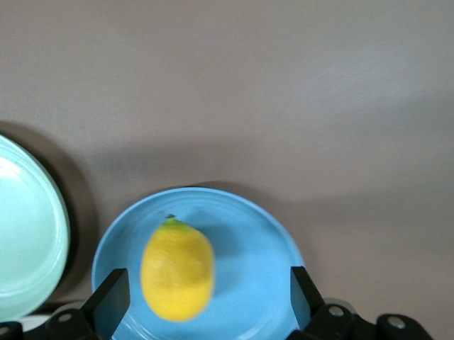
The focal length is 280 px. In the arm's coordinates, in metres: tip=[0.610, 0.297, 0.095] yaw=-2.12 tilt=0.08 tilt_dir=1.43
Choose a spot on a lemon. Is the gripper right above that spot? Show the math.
Lemon: at (177, 268)
Spot straight below the gripper: (223, 221)
Gap right in the image ~ -0.031 m
Gap up in the image ~ -0.022 m
Image right, in the arm's axes = (cos(yaw), sin(yaw)) = (cos(-2.12), sin(-2.12)) = (-0.522, -0.853)
Image up, in the arm's axes = (-sin(yaw), cos(yaw)) = (0.853, -0.522)
Move = gap right * image right + gap up * image up = -0.031 * (-0.522, -0.853) + (-0.022) * (0.853, -0.522) = (-0.003, 0.038) m
Goal = tip + move = (0.610, 0.297) + (-0.003, 0.038) = (0.607, 0.335) m
Length of the move = sqrt((-0.003)**2 + 0.038**2) = 0.038 m
Lined up (within 0.02 m)? 0.038 >= 0.02, so no
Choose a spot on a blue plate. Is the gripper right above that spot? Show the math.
Blue plate: at (250, 307)
Spot straight below the gripper: (223, 221)
Gap right in the image ~ 0.025 m
Gap up in the image ~ -0.090 m
Image right, in the arm's axes = (cos(yaw), sin(yaw)) = (cos(-2.12), sin(-2.12)) = (-0.522, -0.853)
Image up, in the arm's axes = (-sin(yaw), cos(yaw)) = (0.853, -0.522)
Move = gap right * image right + gap up * image up = 0.025 * (-0.522, -0.853) + (-0.090) * (0.853, -0.522) = (-0.090, 0.026) m
Goal = tip + move = (0.610, 0.297) + (-0.090, 0.026) = (0.520, 0.323) m
Length of the move = sqrt((-0.090)**2 + 0.026**2) = 0.094 m
Lined up (within 0.02 m)? 0.094 >= 0.02, so no
